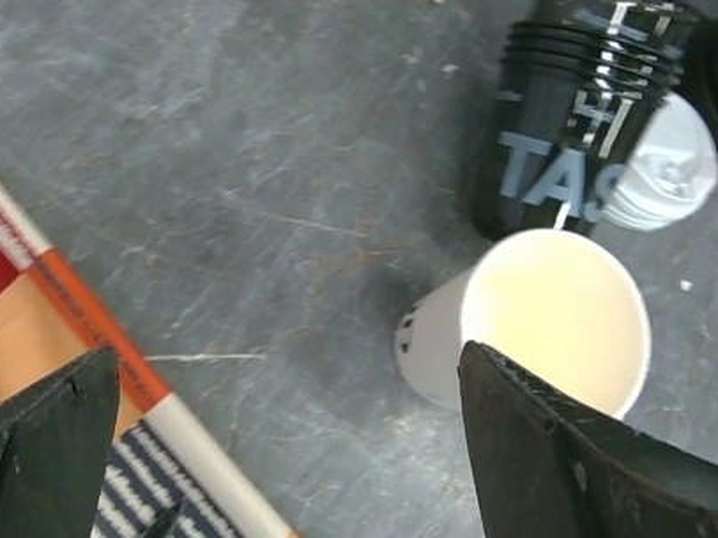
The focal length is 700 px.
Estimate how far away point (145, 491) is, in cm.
34.2
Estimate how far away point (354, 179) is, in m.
0.40
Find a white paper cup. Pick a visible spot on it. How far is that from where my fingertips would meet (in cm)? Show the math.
Where the fingertips would meet: at (287, 358), depth: about 14.9 cm
White paper cup: at (550, 296), depth: about 31.3 cm
Ahead = object depth - fingertip depth = 31.3 - 14.9 = 16.4 cm
Right of the fingertips: about 11.7 cm
Down from the fingertips: about -0.7 cm
Total distance = sqrt(ahead^2 + right^2 + down^2) = sqrt(16.4^2 + 11.7^2 + (-0.7)^2) = 20.2 cm
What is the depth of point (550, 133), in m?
0.34
